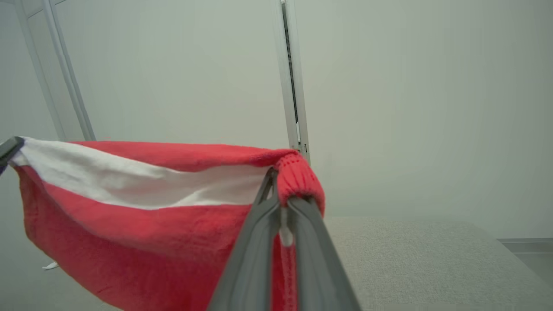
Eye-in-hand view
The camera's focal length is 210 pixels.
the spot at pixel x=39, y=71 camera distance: 86.6 cm.
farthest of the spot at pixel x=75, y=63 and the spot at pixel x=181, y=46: The spot at pixel x=75, y=63.
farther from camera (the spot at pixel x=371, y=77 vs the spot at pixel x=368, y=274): The spot at pixel x=371, y=77.
